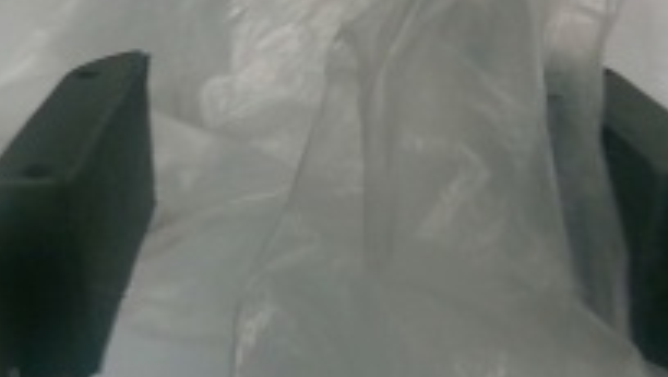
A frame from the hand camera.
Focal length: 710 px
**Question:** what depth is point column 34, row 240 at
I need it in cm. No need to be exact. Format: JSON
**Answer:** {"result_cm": 8}

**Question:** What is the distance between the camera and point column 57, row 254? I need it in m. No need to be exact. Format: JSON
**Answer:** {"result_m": 0.08}

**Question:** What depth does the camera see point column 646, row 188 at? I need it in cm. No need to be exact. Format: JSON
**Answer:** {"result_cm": 9}

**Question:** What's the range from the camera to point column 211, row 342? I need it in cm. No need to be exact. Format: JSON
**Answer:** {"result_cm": 17}

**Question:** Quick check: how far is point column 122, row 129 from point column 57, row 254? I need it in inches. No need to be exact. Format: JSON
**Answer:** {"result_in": 1}

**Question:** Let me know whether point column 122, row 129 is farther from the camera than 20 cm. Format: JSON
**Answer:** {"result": false}

